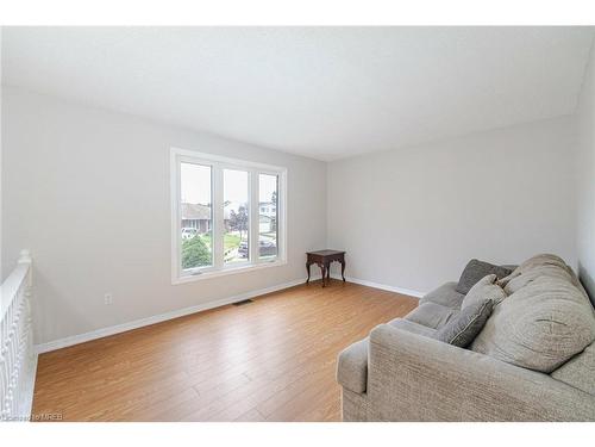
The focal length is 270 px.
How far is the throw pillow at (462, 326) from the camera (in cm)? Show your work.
Opposite edges: (491, 299), (448, 343)
Actual span ≈ 32.0 cm
Span in the image = √((491 − 448)² + (343 − 299)²) = 62 px
Depth = focal length × actual span / span in the image = 270 × 32.0 / 62 = 139.4 cm
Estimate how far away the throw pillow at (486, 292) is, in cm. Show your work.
Opposite edges: (460, 309), (501, 287)
Actual span ≈ 32.4 cm
Span in the image = √((501 − 460)² + (309 − 287)²) = 47 px
Depth = focal length × actual span / span in the image = 270 × 32.4 / 47 = 186.1 cm
